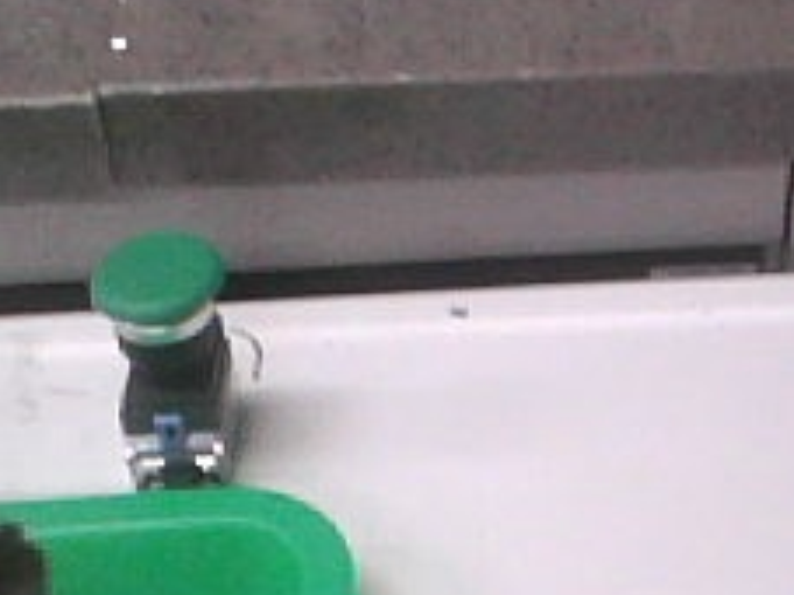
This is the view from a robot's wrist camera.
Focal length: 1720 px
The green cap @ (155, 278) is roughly 38 mm across.
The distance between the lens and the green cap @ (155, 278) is 502 mm.
